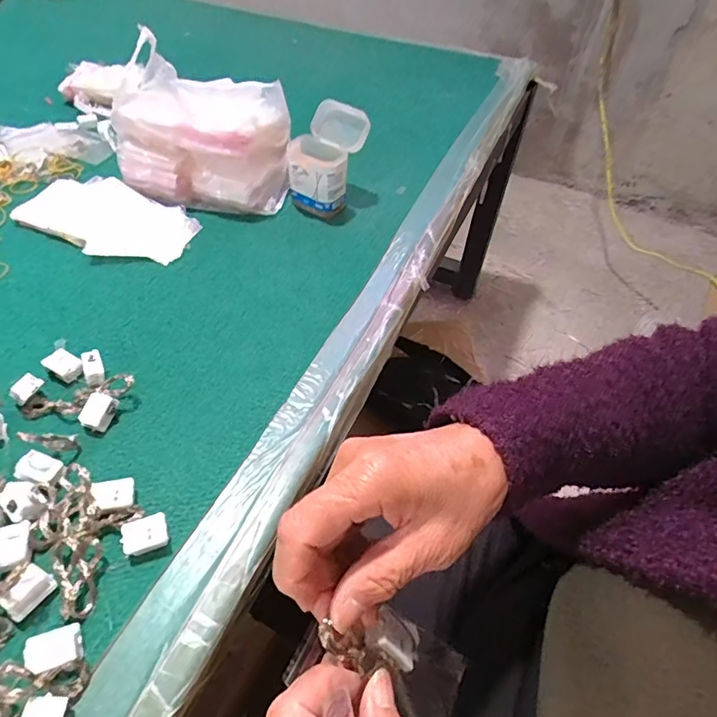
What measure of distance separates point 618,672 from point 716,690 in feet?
0.142

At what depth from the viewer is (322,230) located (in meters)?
0.578

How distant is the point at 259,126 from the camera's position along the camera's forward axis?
55.1 cm

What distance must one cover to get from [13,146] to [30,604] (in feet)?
1.962

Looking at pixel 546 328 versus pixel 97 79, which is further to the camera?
pixel 546 328

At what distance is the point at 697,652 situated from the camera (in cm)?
20.8

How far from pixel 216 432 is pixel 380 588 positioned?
211 mm

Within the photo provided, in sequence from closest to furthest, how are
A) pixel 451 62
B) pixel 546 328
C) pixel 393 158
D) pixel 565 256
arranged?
pixel 393 158 < pixel 451 62 < pixel 546 328 < pixel 565 256

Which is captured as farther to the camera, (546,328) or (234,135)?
(546,328)

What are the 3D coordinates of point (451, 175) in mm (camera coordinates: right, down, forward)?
(130, -255, 694)

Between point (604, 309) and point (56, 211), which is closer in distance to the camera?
point (56, 211)

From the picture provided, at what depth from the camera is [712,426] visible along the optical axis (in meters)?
0.281

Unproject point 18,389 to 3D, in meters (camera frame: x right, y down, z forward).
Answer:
(-0.261, 0.024, 0.381)

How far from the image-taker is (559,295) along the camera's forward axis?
4.608ft

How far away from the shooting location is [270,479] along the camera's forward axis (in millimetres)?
370

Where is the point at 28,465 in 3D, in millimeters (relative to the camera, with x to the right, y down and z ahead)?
(-232, 75, 349)

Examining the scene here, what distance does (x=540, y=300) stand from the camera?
1407mm

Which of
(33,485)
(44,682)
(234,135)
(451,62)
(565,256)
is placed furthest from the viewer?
(565,256)

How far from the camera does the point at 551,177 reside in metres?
1.879

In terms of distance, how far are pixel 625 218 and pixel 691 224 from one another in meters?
0.201

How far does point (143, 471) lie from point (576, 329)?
1.268 m

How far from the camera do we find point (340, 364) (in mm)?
443

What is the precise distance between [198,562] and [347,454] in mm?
157
